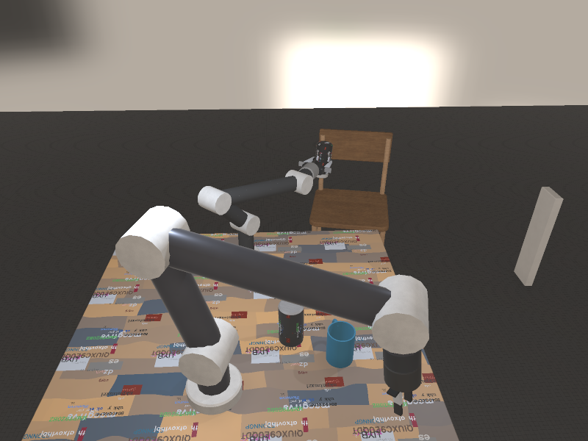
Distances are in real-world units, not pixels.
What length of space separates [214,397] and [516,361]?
181.2 centimetres

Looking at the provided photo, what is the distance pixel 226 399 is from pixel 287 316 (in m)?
0.241

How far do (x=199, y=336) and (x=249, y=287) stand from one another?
18.9 cm

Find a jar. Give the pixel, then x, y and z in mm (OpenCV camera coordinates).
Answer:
[323, 155], at (109, -239, 1655)

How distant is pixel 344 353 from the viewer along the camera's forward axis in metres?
1.105

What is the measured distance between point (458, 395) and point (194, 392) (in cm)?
150.2

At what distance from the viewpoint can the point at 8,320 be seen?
2478 mm

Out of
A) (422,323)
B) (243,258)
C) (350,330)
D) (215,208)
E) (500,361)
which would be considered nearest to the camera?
(422,323)

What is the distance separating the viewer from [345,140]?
8.656 ft

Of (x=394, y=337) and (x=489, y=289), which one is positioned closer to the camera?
(x=394, y=337)

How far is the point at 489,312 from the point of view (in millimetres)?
2550

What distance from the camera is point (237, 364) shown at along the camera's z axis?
113.9 centimetres

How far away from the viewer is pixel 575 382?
7.047 feet

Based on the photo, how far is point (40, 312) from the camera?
253.8 cm

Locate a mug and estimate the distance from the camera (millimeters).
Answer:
(339, 349), 1097 millimeters

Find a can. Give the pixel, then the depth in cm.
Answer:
(290, 323), 114.0 cm

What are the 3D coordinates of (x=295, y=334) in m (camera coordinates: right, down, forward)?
(0.005, 0.295, 1.164)

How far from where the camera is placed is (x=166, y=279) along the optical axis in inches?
34.03

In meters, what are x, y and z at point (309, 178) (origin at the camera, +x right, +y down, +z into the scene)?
(0.048, -0.133, 1.448)

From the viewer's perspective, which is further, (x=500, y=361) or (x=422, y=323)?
(x=500, y=361)
